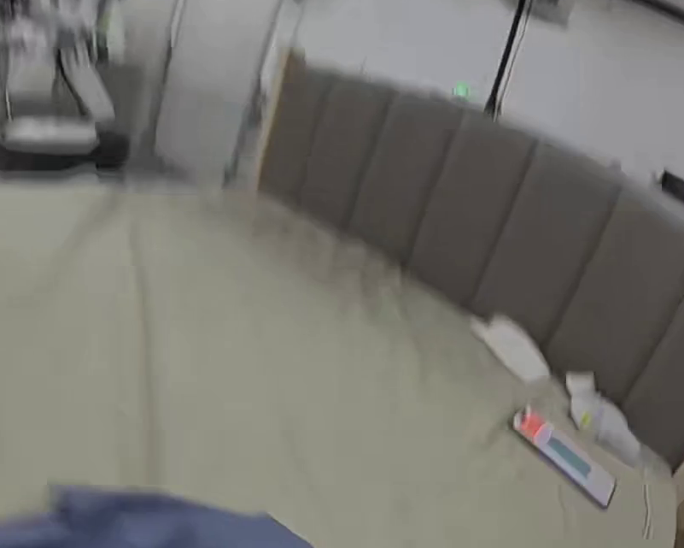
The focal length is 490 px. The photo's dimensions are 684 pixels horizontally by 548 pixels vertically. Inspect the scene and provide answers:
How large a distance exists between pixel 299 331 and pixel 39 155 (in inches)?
83.41

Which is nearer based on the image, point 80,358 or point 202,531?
point 202,531

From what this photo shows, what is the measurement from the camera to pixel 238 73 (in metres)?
2.700

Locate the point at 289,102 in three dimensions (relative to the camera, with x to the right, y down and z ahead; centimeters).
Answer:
(-10.8, -42.5, 116.7)

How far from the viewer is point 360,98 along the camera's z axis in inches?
41.03

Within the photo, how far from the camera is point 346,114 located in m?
1.067

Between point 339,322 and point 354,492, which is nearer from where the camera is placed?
point 354,492

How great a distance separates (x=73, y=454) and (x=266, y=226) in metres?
0.724

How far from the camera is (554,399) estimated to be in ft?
2.322

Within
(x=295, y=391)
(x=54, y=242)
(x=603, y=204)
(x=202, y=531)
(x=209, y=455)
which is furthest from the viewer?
(x=603, y=204)

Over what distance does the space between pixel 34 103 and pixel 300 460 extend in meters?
5.579

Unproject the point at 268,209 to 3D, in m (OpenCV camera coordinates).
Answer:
(-0.161, -0.146, 1.096)

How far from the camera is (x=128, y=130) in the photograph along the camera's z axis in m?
3.465

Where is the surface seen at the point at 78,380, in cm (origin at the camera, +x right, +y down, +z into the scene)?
(-20.5, 8.0, 33.5)

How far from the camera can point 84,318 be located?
1.379ft

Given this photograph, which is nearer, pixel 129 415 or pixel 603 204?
pixel 129 415

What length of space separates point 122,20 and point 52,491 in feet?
13.735

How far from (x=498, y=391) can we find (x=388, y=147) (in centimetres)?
55.4

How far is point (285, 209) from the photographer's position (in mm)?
1161

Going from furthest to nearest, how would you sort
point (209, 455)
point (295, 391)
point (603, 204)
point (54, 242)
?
1. point (603, 204)
2. point (54, 242)
3. point (295, 391)
4. point (209, 455)

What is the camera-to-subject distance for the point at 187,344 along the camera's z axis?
1.471ft

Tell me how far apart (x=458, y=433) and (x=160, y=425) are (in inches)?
12.79

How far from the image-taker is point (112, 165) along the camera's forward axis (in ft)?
7.650
